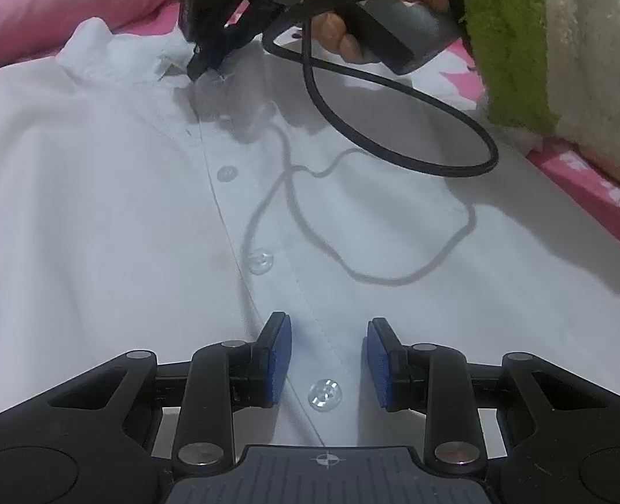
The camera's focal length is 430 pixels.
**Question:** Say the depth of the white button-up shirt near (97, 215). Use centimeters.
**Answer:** I'd say 18.8cm.

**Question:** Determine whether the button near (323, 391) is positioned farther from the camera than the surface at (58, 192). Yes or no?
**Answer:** No.

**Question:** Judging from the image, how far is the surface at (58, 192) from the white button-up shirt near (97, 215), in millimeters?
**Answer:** I'd say 31mm.

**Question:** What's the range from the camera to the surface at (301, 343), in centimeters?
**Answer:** It's about 14.5cm away.

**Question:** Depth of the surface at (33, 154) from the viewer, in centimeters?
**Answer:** Approximately 21.0cm.

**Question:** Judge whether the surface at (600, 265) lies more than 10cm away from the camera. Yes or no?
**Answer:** Yes.

